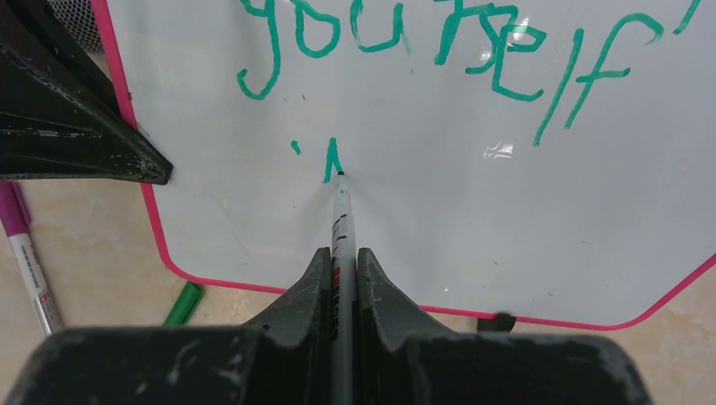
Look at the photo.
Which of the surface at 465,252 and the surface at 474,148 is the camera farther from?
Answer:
The surface at 465,252.
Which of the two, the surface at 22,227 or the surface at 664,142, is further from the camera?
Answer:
The surface at 22,227.
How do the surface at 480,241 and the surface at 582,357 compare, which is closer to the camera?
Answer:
The surface at 582,357.
